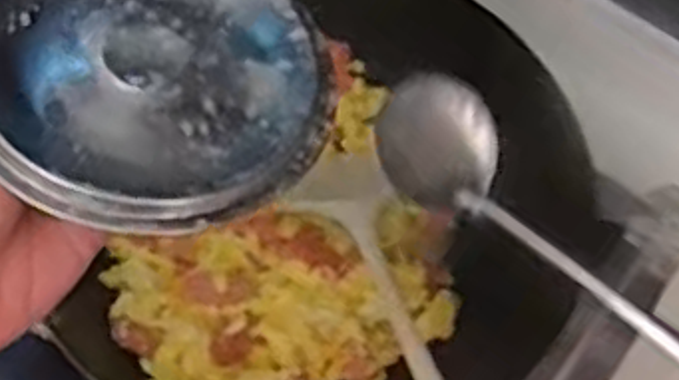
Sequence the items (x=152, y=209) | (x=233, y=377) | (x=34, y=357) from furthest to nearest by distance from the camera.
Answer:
(x=34, y=357) > (x=233, y=377) > (x=152, y=209)

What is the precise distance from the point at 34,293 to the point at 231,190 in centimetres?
8.9

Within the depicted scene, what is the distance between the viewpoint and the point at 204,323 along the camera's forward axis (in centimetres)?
60.3

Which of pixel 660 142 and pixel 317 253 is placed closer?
pixel 317 253

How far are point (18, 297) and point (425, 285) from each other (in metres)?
0.268

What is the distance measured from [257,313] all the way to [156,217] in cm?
21.2

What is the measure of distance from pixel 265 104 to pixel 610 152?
385mm

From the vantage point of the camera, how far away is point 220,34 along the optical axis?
0.458m

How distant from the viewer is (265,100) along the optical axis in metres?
0.446

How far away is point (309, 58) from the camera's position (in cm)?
45.7

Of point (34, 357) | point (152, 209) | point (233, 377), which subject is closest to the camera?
point (152, 209)

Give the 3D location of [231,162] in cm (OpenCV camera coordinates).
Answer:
(-4.1, -1.1, 42.7)

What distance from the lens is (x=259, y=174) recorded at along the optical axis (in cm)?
42.5

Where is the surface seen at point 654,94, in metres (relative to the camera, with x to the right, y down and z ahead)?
(0.205, -0.063, 0.759)

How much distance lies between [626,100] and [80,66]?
43.7 centimetres

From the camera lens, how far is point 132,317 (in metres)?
0.602

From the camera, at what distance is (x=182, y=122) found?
430 millimetres

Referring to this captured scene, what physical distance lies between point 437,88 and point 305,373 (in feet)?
0.758

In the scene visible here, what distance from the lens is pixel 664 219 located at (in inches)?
29.00

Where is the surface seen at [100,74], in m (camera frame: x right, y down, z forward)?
(-0.093, -0.045, 0.433)

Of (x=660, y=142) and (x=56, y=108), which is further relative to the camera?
(x=660, y=142)

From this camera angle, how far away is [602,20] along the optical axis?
759mm

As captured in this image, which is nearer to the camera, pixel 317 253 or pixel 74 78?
pixel 74 78
